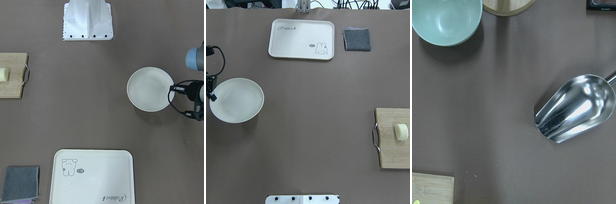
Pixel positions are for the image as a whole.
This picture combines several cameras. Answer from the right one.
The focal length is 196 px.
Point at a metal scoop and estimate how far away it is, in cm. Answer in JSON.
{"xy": [575, 108], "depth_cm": 36.0}
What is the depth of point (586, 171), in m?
0.387
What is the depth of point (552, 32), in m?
0.385
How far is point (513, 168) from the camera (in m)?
0.397
